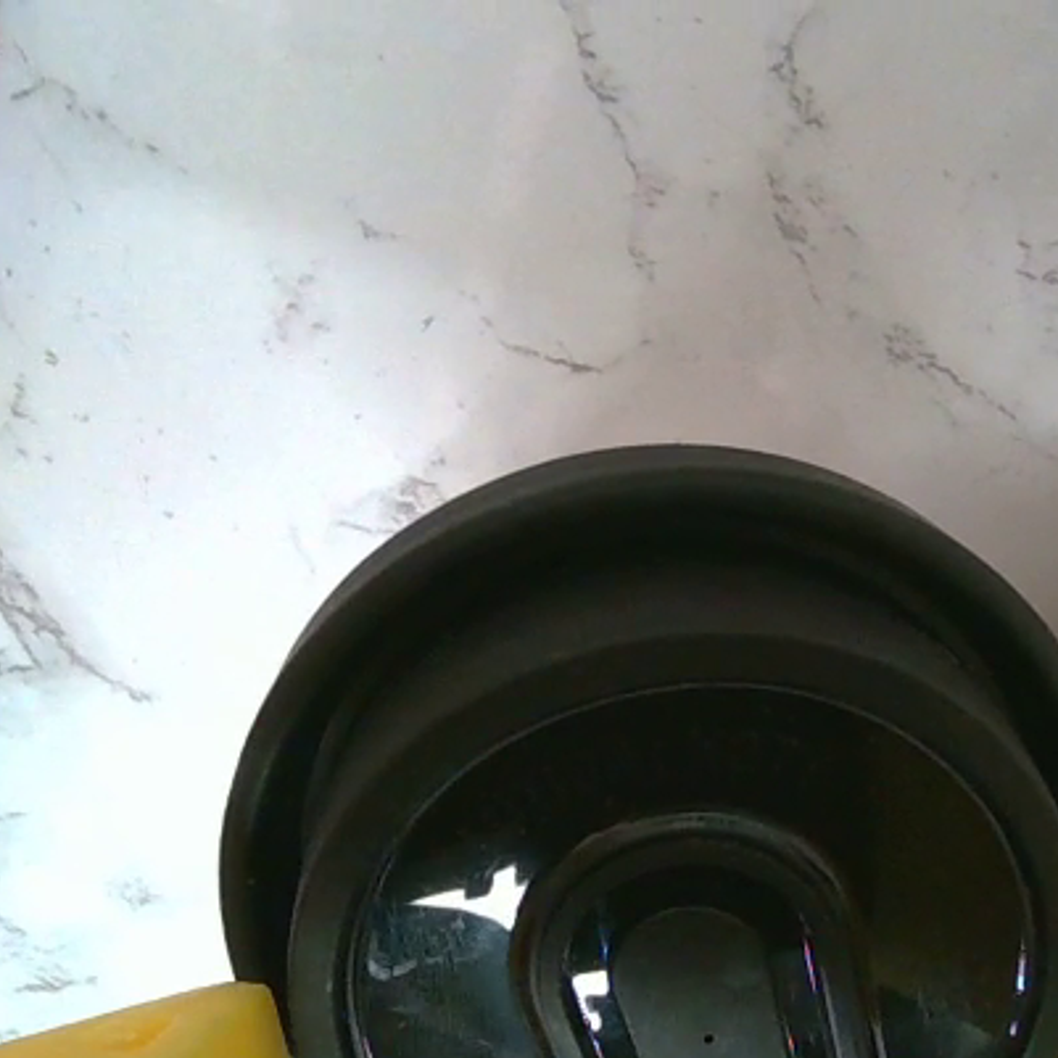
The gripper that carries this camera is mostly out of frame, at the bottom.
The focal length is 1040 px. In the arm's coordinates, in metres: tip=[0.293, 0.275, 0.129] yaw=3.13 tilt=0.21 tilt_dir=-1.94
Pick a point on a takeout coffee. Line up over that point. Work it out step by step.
Takeout coffee: at (674, 874)
Going straight down, the gripper lands at: (682, 1036)
Gap right in the picture ≈ 0.000 m
Gap up in the picture ≈ 0.017 m
Picture right, in the arm's axes = (cos(yaw), sin(yaw)) = (cos(3.13), sin(3.13)) = (-1.000, 0.012)
Picture up, in the arm's axes = (-sin(yaw), cos(yaw)) = (-0.012, -1.000)
Move = gap right * picture right + gap up * picture up = 0.000 * (-1.000, 0.012) + 0.017 * (-0.012, -1.000) = (0.000, -0.017) m
Target = tip + move = (0.293, 0.275) + (0.000, -0.017) = (0.293, 0.258) m
Length of the move = sqrt(0.000^2 + (-0.017)^2) = 0.017 m
Lined up to begin with (within 0.02 m)? 0.017 < 0.02, so yes
